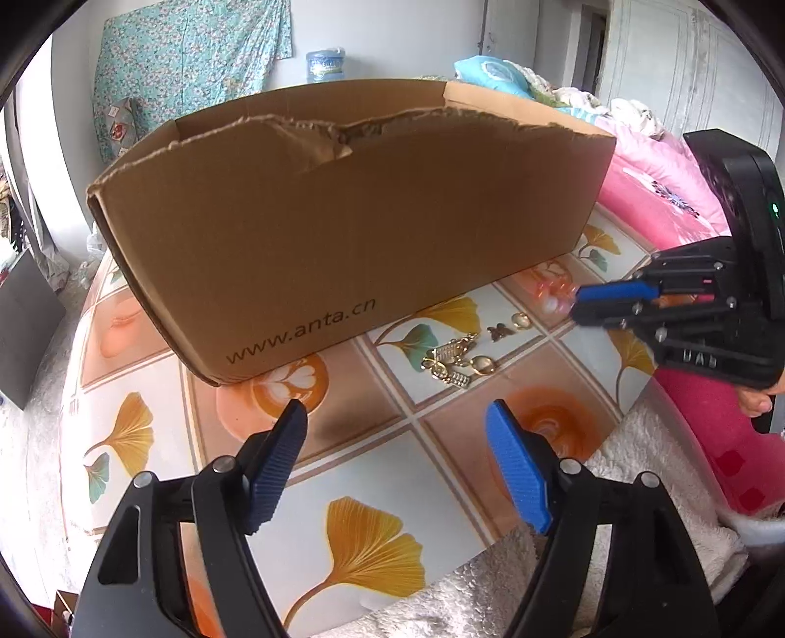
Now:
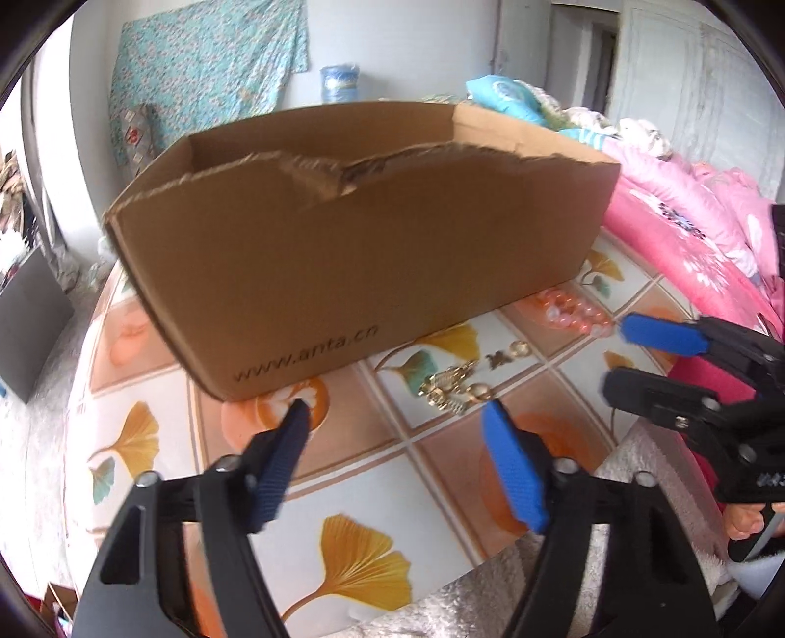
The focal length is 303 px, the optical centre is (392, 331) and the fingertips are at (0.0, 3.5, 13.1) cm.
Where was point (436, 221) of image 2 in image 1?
[434, 188]
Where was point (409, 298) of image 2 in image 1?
[407, 269]
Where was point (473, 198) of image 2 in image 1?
[470, 165]
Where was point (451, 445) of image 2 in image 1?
[457, 420]
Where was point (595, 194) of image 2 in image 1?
[592, 166]
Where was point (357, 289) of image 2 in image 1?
[353, 260]
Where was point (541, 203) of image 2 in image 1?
[539, 173]
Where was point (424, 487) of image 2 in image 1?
[431, 464]
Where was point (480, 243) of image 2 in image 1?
[477, 213]
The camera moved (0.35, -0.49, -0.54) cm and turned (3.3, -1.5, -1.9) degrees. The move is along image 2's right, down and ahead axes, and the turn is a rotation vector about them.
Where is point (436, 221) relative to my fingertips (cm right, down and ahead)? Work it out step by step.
Same point in image 1: (434, 188)
Lens distortion: too large to triangulate
Depth: about 12.0 cm
Right of the camera: about 1.8 cm
Down from the camera: about -4.6 cm
From the fingertips = (right, down, depth) - fingertips = (1.8, -4.6, 12.0) - (0.0, 3.5, 13.1) = (1.8, -8.1, -1.1) cm
Would closing now pinch that exact spot? no
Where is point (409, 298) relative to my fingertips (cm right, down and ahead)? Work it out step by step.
Same point in image 1: (407, 269)
Lens distortion: too large to triangulate
Depth: about 14.9 cm
Right of the camera = (x - centre x) * depth / focal length = (409 - 392) * 14.9 / 303 = 0.8 cm
Down from the camera = (y - centre y) * depth / focal length = (298 - 331) * 14.9 / 303 = -1.6 cm
From the fingertips = (right, down, depth) - fingertips = (0.8, -1.6, 14.9) - (0.0, 3.5, 13.1) = (0.8, -5.1, 1.8) cm
Would closing now pinch that exact spot? no
